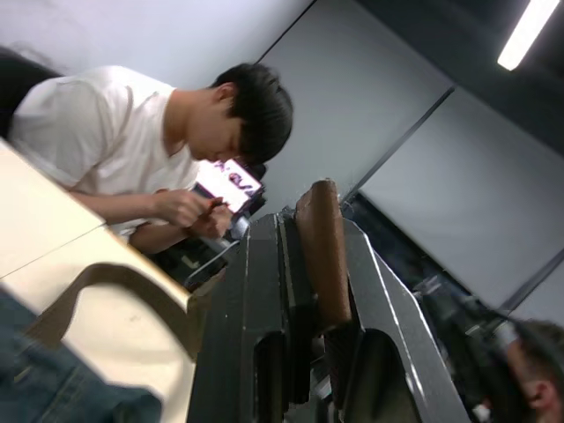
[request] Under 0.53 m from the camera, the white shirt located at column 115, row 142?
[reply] no
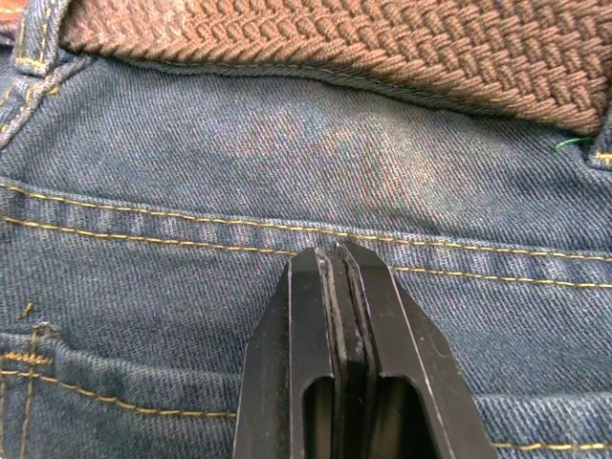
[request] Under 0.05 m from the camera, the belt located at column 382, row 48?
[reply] no
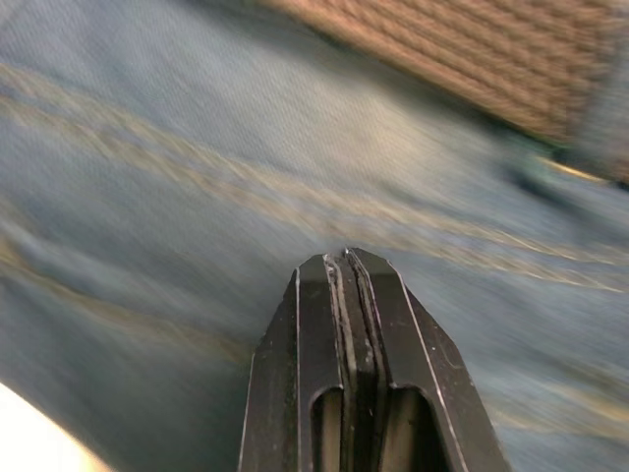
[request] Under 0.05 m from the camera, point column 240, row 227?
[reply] no
